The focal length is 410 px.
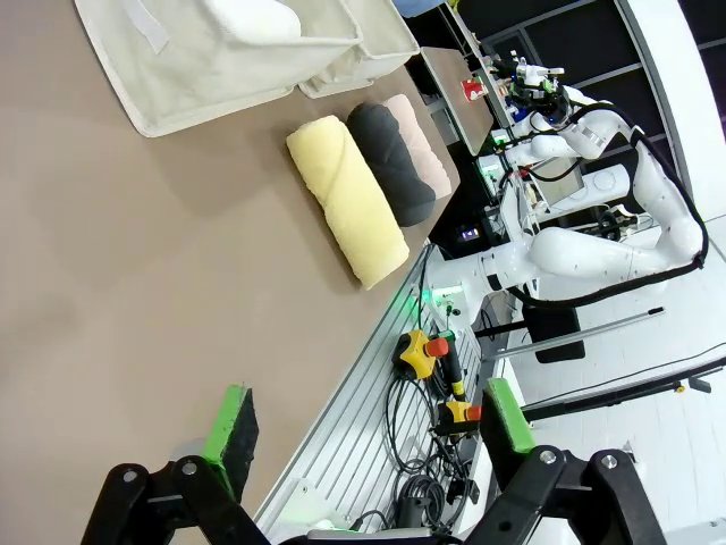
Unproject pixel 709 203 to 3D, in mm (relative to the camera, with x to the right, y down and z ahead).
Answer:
(3725, -809, 3224)

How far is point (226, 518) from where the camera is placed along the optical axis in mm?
78

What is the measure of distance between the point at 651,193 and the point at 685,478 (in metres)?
2.463

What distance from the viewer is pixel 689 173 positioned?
3227 millimetres

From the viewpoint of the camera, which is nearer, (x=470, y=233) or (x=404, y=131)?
(x=404, y=131)

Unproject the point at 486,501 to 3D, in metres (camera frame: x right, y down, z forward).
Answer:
(0.323, 0.579, 0.934)

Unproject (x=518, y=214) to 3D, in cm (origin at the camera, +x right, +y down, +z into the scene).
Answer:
(94.0, -39.2, 232.9)

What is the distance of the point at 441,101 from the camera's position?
1797 mm

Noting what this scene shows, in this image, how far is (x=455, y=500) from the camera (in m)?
0.861

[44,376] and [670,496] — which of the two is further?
[670,496]

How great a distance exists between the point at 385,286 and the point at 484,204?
1.575m

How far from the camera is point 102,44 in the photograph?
28.4cm

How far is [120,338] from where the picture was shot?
10.51 inches

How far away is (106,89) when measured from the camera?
0.294 metres

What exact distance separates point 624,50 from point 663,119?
82.0 cm

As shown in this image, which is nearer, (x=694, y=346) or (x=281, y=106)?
(x=281, y=106)

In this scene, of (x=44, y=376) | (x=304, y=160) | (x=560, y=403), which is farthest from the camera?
(x=560, y=403)

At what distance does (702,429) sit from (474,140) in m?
2.626

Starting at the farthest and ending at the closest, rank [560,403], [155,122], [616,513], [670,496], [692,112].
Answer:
[692,112] → [670,496] → [560,403] → [155,122] → [616,513]

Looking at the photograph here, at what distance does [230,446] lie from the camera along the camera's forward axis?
0.109 meters

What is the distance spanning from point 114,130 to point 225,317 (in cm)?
19.9

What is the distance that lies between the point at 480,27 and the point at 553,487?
4754 millimetres

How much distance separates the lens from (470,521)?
83.6cm
